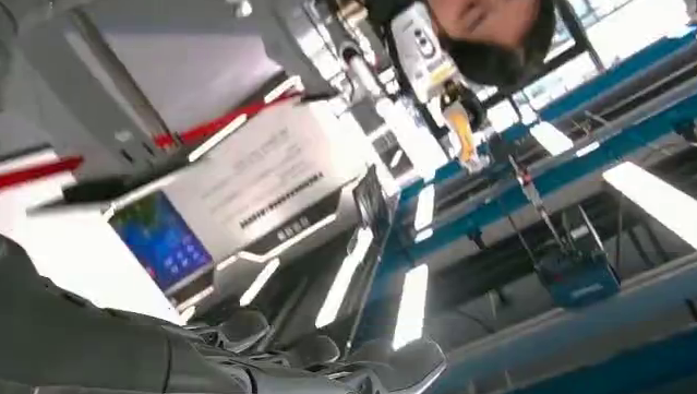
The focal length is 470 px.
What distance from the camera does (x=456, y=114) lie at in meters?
2.035

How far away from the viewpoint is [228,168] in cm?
792.7

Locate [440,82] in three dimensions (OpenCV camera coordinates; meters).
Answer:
(0.398, -0.501, 2.134)

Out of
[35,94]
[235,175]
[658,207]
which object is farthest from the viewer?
[235,175]

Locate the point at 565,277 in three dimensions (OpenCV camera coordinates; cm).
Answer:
(97.6, 36.8, 216.9)

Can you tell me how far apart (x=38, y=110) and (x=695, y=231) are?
2940 millimetres

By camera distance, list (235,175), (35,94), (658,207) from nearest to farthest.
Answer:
(35,94)
(658,207)
(235,175)

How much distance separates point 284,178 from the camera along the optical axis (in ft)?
25.705

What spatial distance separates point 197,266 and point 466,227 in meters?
5.460

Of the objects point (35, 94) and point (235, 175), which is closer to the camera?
point (35, 94)

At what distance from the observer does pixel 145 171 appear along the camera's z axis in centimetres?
133.8

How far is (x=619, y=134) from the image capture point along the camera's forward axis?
14.837 ft

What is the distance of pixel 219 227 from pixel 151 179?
7.292 m

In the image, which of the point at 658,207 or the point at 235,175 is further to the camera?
the point at 235,175

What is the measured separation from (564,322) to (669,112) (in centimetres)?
308.4

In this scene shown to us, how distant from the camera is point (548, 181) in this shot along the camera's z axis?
15.468ft

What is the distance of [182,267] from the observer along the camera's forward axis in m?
8.470

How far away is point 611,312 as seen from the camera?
2255mm

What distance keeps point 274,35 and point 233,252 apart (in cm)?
567.1

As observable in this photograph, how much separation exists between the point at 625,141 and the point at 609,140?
0.471 feet

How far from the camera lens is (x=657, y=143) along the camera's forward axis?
447.5cm

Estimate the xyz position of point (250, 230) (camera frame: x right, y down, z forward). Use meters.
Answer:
(-1.751, 0.606, 8.266)
